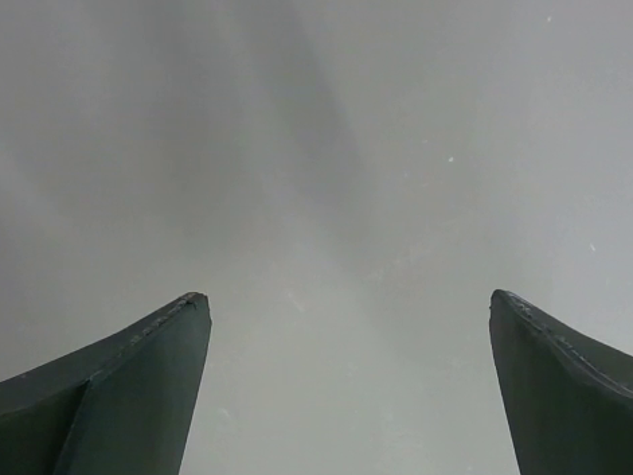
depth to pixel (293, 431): 24.7 cm
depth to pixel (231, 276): 22.0 cm
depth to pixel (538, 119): 23.7 cm
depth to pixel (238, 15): 19.5 cm
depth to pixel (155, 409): 11.0 cm
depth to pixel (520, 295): 26.1 cm
